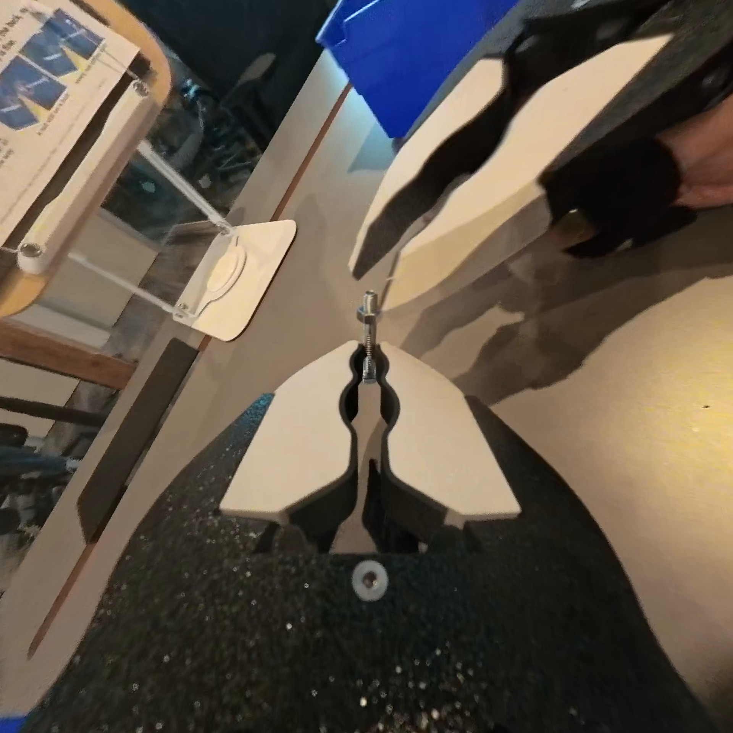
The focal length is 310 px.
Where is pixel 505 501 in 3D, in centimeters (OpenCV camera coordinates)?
(3.0, 2.9, 6.6)

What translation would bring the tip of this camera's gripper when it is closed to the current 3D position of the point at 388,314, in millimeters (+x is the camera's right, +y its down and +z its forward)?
(16, -32, 95)

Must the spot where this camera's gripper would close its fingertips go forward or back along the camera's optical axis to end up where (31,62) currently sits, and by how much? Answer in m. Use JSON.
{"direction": "forward", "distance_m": 0.125}

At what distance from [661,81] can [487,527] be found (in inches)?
4.10

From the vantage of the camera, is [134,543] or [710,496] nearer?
[134,543]

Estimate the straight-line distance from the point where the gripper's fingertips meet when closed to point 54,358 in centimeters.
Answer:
251.1

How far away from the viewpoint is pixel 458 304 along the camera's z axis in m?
0.208

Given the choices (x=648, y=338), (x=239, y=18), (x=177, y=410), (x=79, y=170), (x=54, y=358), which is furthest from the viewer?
(x=54, y=358)

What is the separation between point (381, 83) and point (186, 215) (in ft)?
11.976

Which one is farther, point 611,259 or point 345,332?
point 345,332

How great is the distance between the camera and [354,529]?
0.187 metres

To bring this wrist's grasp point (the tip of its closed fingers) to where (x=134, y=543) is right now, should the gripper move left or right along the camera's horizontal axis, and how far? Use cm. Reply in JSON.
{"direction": "left", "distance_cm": 4.4}

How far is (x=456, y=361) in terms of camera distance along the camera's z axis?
19.3cm

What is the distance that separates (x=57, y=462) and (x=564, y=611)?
8.464ft

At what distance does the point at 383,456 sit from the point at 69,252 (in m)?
0.396

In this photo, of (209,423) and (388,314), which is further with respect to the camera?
(209,423)

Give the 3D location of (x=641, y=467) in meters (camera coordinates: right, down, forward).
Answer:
(0.115, 0.042, 0.129)

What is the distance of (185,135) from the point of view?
8.760 ft

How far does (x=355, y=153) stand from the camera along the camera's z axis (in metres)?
0.364

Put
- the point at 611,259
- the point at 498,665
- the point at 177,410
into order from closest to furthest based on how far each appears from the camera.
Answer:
the point at 498,665, the point at 611,259, the point at 177,410

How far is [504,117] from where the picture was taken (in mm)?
110

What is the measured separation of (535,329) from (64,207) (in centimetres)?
39.1

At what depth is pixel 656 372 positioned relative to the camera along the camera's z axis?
13.8 centimetres

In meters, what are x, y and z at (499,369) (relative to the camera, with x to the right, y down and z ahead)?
(0.076, 0.002, 0.176)

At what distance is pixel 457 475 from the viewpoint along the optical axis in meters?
0.071

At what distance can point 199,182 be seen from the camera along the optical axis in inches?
105.97

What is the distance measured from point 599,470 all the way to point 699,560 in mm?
39
